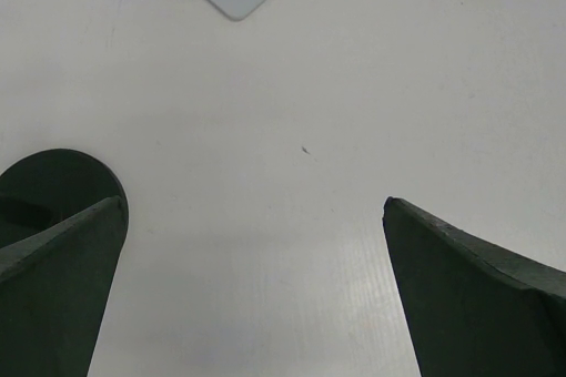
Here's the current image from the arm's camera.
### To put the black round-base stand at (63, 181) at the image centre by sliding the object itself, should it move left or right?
right

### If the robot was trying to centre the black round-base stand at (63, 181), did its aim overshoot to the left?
no

